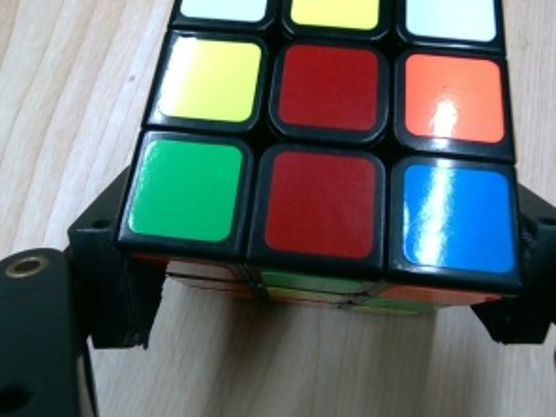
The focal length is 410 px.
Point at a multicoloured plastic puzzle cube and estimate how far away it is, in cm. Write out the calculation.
Position in the image: (320, 190)
Edges: (139, 139), (511, 139)
Size in the image = 511 - 139 = 372 px
Actual size ≈ 5.9 cm
Distance = focal length × actual size / size in the image = 410 × 5.9 / 372 = 6.5 cm
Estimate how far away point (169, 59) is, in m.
0.070
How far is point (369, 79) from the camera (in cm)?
6.7
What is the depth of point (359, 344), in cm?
10.3
